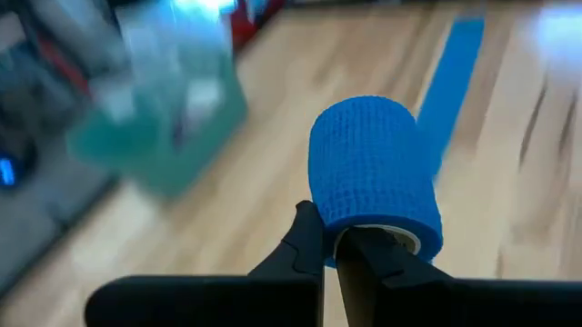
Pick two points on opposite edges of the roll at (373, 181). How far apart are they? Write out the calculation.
True span ≈ 4.2 cm
Opposite edges: (312, 193), (429, 172)
Span in pixels = √((429 - 312)² + (193 - 172)²) = 119 px
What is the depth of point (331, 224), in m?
0.085
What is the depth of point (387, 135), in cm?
10.3
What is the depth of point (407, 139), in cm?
10.6
